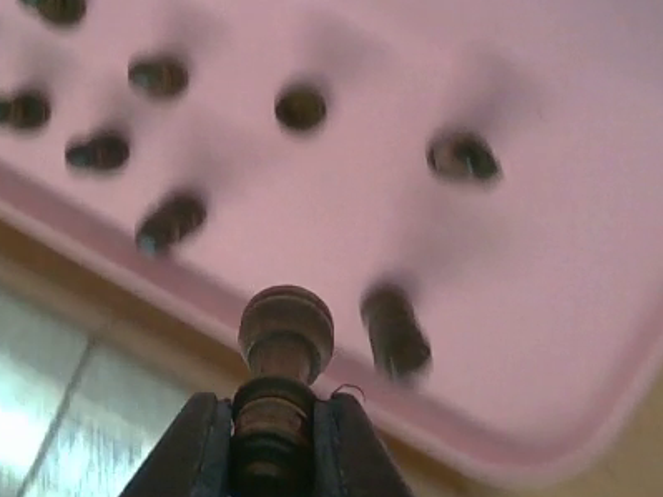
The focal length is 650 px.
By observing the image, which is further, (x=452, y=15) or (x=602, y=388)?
(x=602, y=388)

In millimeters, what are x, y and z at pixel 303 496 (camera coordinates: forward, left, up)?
(82, 4, -30)

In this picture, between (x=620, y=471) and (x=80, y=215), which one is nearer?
(x=80, y=215)

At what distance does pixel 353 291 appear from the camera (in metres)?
0.223

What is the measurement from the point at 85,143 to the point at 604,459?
20.2 cm

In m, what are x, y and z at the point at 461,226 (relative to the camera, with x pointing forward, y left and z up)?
(0.219, -0.042, 0.007)

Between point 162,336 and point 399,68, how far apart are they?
122 millimetres

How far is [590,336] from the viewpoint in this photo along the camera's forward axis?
226 millimetres

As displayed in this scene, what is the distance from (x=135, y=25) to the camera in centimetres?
20.7

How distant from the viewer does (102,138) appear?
204mm

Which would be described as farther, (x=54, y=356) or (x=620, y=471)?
(x=620, y=471)

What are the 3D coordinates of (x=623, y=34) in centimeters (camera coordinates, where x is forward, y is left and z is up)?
(20.8, -9.2, 6.8)

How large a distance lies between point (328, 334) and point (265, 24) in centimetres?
12.5

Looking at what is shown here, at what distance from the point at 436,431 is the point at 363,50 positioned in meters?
0.128

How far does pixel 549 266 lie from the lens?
222 mm

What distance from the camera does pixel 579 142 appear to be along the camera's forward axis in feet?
0.704

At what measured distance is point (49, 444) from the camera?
0.209 metres

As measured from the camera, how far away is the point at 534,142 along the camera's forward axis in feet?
0.704

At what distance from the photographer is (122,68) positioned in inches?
8.23

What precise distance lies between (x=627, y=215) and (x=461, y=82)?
0.069m
